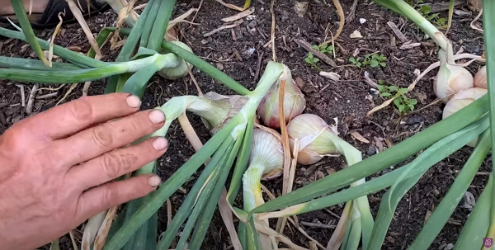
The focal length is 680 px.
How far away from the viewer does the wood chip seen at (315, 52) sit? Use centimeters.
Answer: It's roughly 56.4 cm from the lens.
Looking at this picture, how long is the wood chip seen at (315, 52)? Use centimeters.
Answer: It's about 4.1 cm long.
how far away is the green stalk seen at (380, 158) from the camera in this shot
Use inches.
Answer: 16.1 in.
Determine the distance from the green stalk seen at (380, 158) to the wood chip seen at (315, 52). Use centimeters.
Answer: Roughly 17.6 cm.
